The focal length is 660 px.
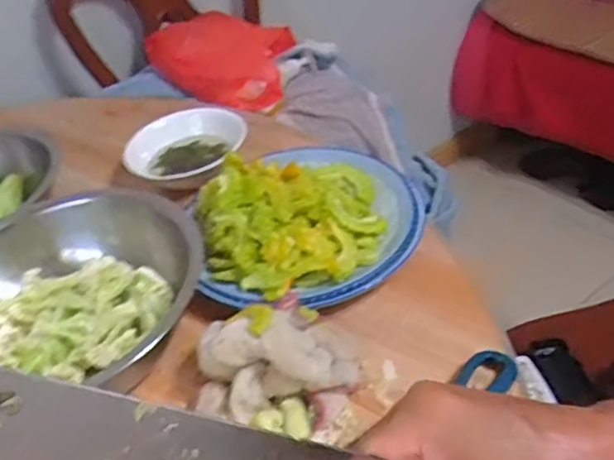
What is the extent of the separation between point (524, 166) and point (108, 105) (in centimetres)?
119.4

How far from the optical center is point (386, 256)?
608 mm

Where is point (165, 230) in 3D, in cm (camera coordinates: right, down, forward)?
(-13.9, 0.0, 64.5)

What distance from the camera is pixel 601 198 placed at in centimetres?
167.3

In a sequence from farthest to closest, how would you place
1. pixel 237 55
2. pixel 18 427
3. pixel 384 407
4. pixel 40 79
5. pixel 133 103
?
pixel 40 79 → pixel 237 55 → pixel 133 103 → pixel 384 407 → pixel 18 427

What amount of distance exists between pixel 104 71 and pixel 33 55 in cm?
22.4

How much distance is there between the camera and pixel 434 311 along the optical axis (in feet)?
1.933

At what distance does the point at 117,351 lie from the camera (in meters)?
0.571

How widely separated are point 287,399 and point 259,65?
2.586ft

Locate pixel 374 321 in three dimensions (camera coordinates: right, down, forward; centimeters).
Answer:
(6.0, 8.1, 58.0)

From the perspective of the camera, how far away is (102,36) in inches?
46.79

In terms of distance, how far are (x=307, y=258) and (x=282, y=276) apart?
0.030 meters

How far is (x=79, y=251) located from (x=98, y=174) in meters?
0.265

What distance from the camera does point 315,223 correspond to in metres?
0.627

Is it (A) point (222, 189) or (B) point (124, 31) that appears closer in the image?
(A) point (222, 189)

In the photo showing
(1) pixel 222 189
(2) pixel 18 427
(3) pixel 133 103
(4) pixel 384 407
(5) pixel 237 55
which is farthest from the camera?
(5) pixel 237 55

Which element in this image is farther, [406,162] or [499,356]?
[406,162]

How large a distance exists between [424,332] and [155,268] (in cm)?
26.7

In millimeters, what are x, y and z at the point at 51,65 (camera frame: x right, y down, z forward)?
(-472, -304, 1213)

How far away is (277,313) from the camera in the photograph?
0.513 meters

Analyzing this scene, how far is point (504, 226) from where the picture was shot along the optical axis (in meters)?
1.828

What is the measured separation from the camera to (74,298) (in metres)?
0.616

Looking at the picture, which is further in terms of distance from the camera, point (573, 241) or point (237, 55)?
point (573, 241)
